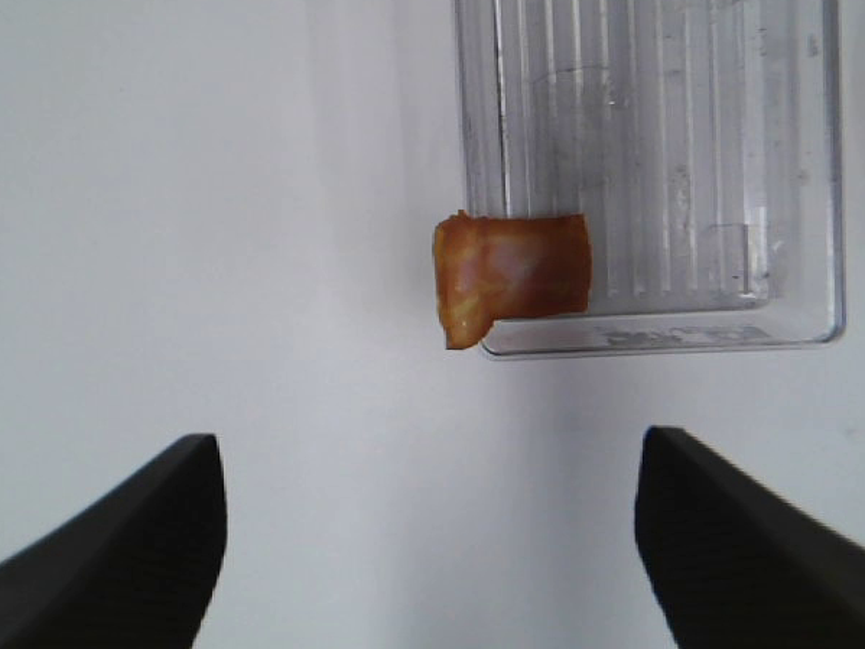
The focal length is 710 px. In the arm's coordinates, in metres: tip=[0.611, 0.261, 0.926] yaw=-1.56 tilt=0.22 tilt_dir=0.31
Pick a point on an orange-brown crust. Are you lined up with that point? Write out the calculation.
Orange-brown crust: at (500, 268)
Going straight down, the gripper lands at: (445, 340)
Offset right in the image ≈ 0.021 m
Offset up in the image ≈ 0.016 m
Image right, in the arm's axes = (cos(yaw), sin(yaw)) = (cos(-1.56), sin(-1.56)) = (0.011, -1.000)
Image up, in the arm's axes = (-sin(yaw), cos(yaw)) = (1.000, 0.011)
Move = offset right × image right + offset up × image up = 0.021 × (0.011, -1.000) + 0.016 × (1.000, 0.011) = (0.016, -0.021) m
New position = tip + move = (0.611, 0.261) + (0.016, -0.021) = (0.627, 0.240) m
Distance to move = √(0.016² + (-0.021)²) = 0.026 m
Lined up (within 0.02 m)? 0.026 ≥ 0.02, so no
